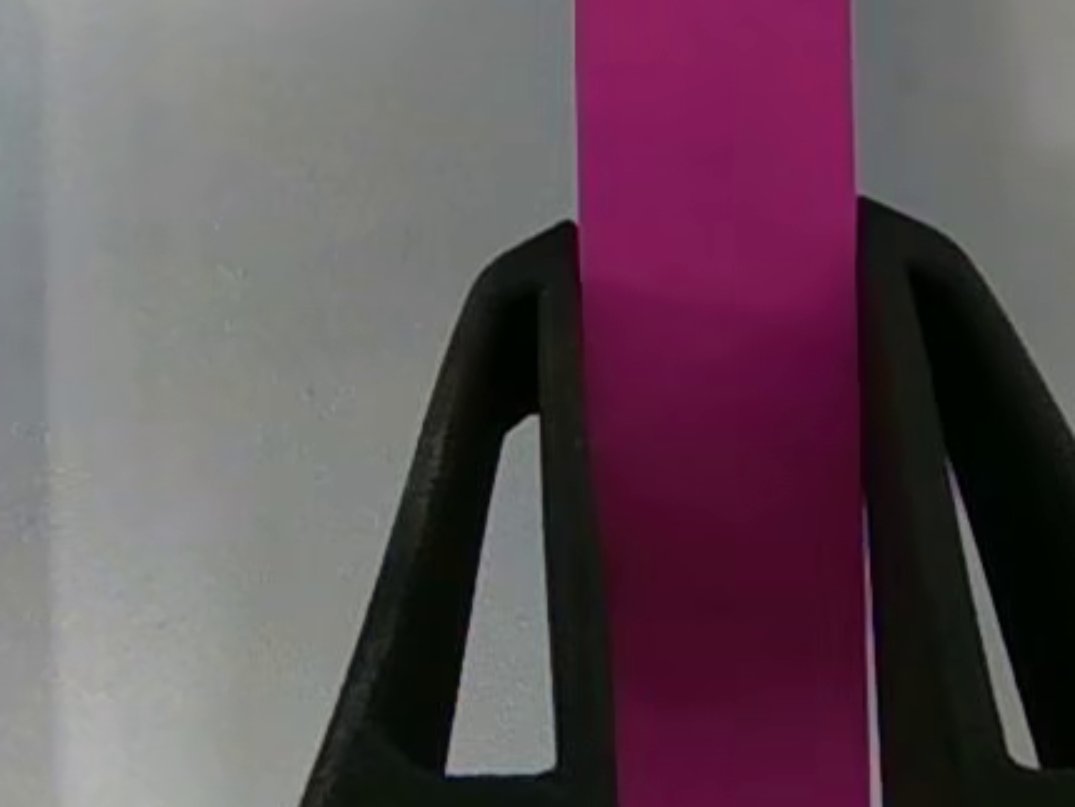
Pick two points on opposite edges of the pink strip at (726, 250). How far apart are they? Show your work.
Physical span ≈ 2.0 cm
Endpoints: (576, 255), (855, 247)
Span in pixels = √((855 − 576)² + (255 − 247)²) = 279 px
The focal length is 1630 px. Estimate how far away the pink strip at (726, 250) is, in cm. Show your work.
Distance from the camera = focal length × physical span / span in pixels = 1630 × 2.0 / 279 = 11.7 cm
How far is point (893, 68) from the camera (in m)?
0.131
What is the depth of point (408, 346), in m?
0.136
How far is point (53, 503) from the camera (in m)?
0.140
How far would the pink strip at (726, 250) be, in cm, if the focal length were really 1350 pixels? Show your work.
Distance from the camera = focal length × physical span / span in pixels = 1350 × 2.0 / 279 = 9.7 cm
